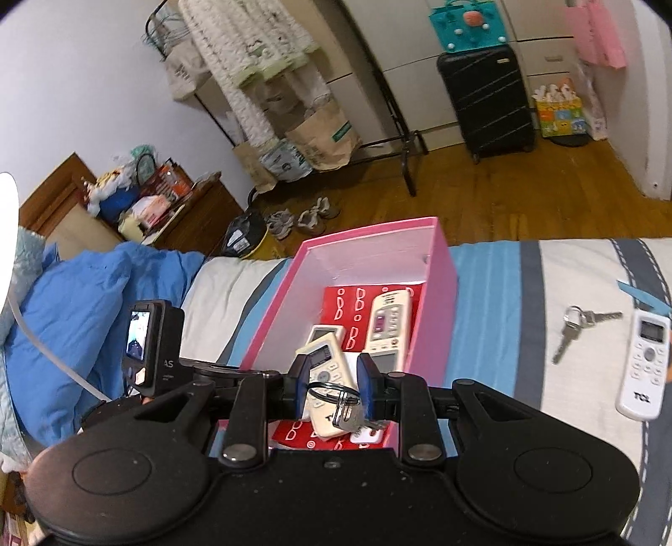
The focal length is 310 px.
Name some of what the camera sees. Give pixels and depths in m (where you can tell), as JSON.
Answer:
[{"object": "blue pillow", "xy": [80, 319], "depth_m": 0.530}, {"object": "pink box", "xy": [437, 269], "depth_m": 0.313}, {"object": "black suitcase", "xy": [487, 101], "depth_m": 1.023}, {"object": "white TCL remote", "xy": [645, 363]}]

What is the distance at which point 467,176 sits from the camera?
1.233 meters

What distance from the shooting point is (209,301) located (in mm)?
692

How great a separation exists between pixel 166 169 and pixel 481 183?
1332mm

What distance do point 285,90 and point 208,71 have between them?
0.437 metres

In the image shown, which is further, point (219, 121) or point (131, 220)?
point (219, 121)

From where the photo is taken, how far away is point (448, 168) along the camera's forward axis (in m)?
1.333

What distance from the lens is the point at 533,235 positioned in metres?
0.882

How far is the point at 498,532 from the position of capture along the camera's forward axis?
0.034 m

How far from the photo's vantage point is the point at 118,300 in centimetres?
61.3

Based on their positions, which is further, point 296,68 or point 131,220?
point 296,68

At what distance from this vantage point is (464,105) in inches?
42.46

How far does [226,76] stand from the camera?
38.87 inches

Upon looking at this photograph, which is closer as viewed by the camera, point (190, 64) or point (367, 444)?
point (367, 444)

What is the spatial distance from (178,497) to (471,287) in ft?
1.318

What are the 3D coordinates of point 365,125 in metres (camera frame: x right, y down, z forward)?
(0.180, -0.909, 1.550)

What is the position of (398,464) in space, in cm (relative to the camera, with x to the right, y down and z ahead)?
(1.3, 3.4, 5.4)

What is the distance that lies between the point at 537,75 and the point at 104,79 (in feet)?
6.854
